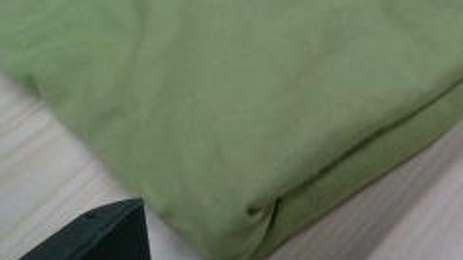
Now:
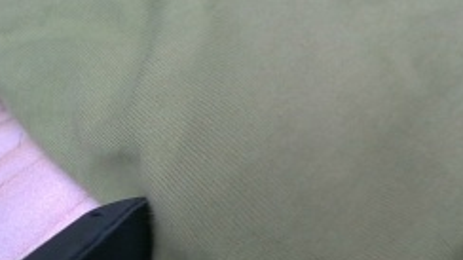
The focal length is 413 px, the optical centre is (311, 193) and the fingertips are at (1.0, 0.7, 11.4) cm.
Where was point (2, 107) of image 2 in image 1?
[38, 97]
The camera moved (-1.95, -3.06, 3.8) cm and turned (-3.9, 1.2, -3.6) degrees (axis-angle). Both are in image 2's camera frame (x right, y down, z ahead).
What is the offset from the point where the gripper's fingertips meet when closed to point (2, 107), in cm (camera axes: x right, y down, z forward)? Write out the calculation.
In image 1: (38, 97)
Lens distortion: small
With the camera's turn undone = (38, 97) rotated by (3.9, -1.2, 3.6) degrees = (27, 47)
Disparity in y = 47 - 107 = -60 px
Pixels from centre = 47 - 193 = -146 px
Depth = (focal length * move down - pixels from centre * move ahead) / disparity = (413 * (-3.06) - (-146) * 3.8) / (-60) = (-1263.78 - (-554.8)) / (-60) = -708.98 / (-60) = 11.8 cm
Right of the camera = (x - centre x) * depth / focal length = (2 - 311) * 11.8 / 413 = -8.8 cm
Down from the camera = (y - centre y) * depth / focal length = (107 - 193) * 11.8 / 413 = -2.5 cm
From the fingertips = (right, down, depth) - fingertips = (-8.8, -2.5, 11.8) - (1.0, 0.7, 11.4) = (-9.8, -3.2, 0.4) cm
If I closed now, would that point be between the fingertips? no
